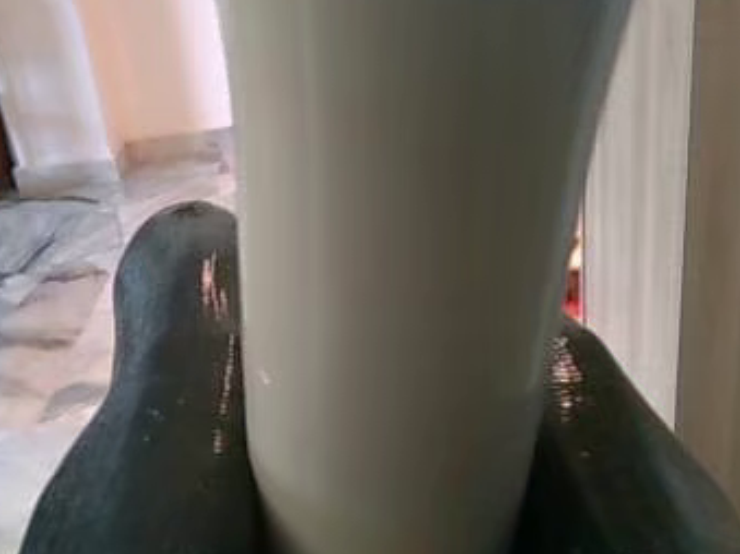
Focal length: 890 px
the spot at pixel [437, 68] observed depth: 2.2 inches
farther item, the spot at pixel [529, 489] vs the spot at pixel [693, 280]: the spot at pixel [693, 280]
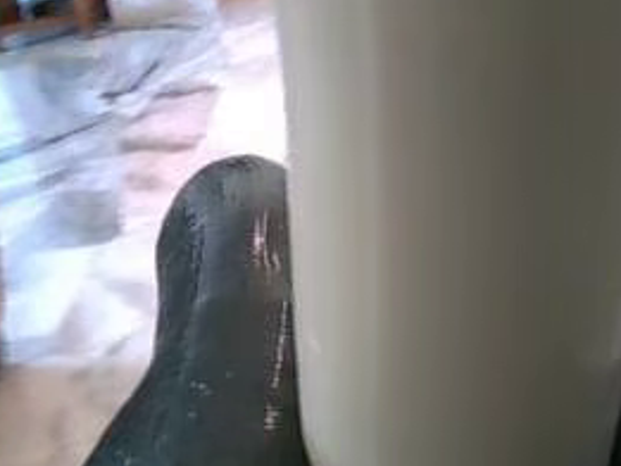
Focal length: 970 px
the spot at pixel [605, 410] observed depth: 2.4 inches
